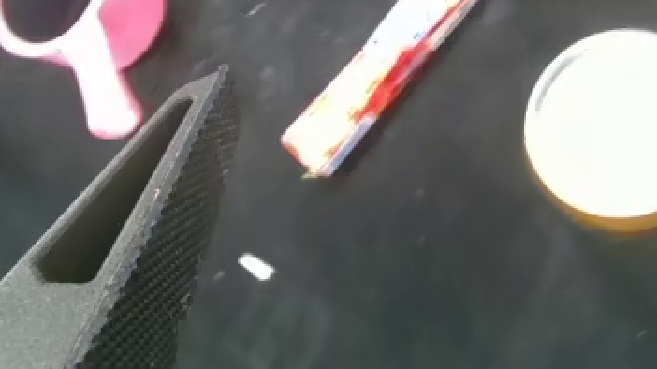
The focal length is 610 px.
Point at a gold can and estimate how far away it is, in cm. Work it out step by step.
Pixel: (620, 132)
Edges: (598, 225), (627, 28)
Span in the image = sqrt((627 - 598)**2 + (225 - 28)**2) = 199 px
Actual span ~ 6.4 cm
Depth = focal length * actual span / span in the image = 610 * 6.4 / 199 = 19.6 cm
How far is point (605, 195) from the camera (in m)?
0.189
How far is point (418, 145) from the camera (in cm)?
30.9
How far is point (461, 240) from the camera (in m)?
0.291
